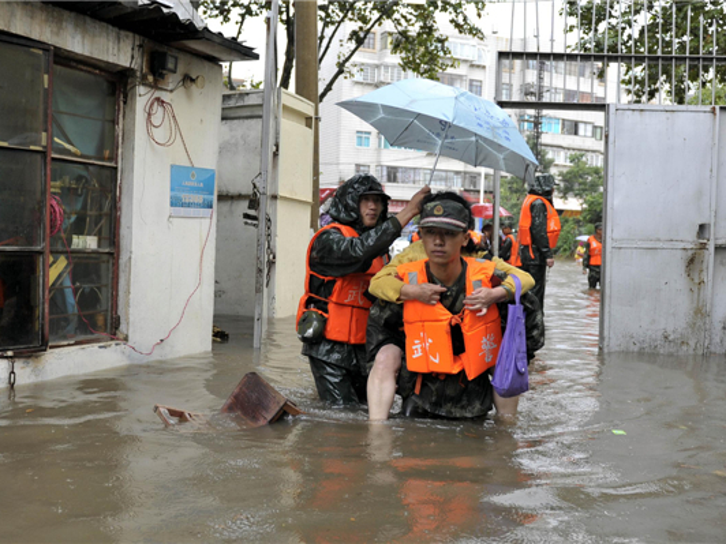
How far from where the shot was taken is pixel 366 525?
3.31 m

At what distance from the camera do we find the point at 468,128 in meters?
5.35

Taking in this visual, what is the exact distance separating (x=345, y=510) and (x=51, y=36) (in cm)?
493

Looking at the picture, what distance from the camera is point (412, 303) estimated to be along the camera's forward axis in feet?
16.3

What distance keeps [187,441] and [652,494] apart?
2.52 meters

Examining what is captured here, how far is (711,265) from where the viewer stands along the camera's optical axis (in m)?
8.81

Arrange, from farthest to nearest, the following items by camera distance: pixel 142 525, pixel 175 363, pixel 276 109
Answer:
pixel 276 109 → pixel 175 363 → pixel 142 525

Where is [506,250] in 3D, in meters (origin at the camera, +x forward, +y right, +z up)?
(15.90, 2.85, 0.43)

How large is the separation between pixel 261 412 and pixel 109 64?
3.92 meters

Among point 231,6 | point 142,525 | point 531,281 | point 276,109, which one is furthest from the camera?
point 231,6

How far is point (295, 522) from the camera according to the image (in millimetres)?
3320

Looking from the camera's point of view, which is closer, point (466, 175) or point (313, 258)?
point (313, 258)

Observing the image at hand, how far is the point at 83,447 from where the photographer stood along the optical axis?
14.7 feet

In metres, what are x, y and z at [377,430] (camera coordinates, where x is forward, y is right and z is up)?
(4.94, 0.09, -0.97)

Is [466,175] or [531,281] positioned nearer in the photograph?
[531,281]

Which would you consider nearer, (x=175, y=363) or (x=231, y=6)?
(x=175, y=363)

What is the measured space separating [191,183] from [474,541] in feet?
19.6

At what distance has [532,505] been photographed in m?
3.60

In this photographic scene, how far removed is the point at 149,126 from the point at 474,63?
5276 centimetres

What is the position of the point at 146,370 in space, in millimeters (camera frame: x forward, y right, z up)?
(7379, -1988, -903)

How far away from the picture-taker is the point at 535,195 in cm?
994

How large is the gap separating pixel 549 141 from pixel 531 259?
5761cm

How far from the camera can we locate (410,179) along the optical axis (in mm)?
54224
